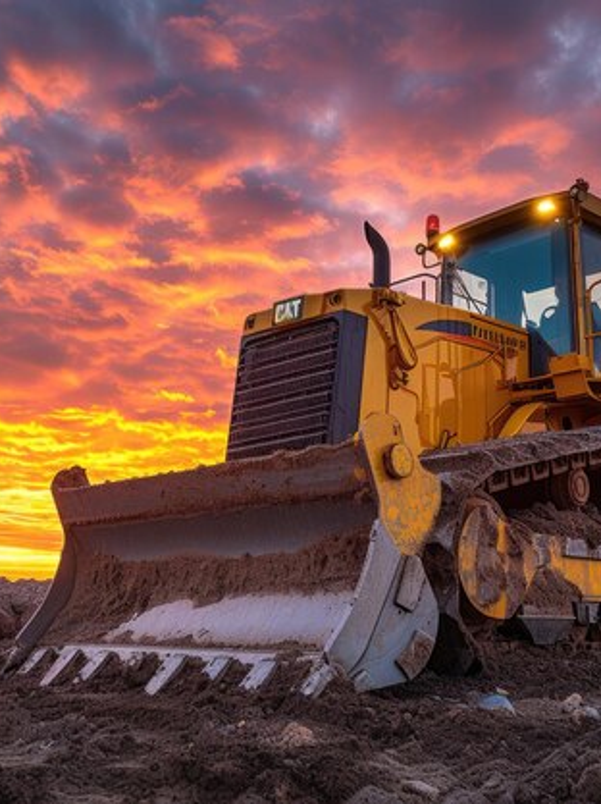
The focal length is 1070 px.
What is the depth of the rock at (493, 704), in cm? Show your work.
Edge pixels: (476, 700), (515, 708)
Physical size ~ 18.6 cm
Size in the image = sqrt((515 - 476)**2 + (708 - 700)**2) = 40 px
Distance from the camera = focal length * physical size / size in the image = 1070 * 18.6 / 40 = 497.6 cm
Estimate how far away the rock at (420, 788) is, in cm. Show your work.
Edge pixels: (400, 782), (441, 795)
Physical size ~ 13.4 cm
Size in the image = sqrt((441 - 400)**2 + (795 - 782)**2) = 43 px
Distance from the camera = focal length * physical size / size in the image = 1070 * 13.4 / 43 = 333.4 cm
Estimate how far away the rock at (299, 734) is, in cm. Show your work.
Edge pixels: (277, 736), (316, 736)
Physical size ~ 14.5 cm
Size in the image = 316 - 277 = 39 px
Distance from the camera = focal length * physical size / size in the image = 1070 * 14.5 / 39 = 397.8 cm
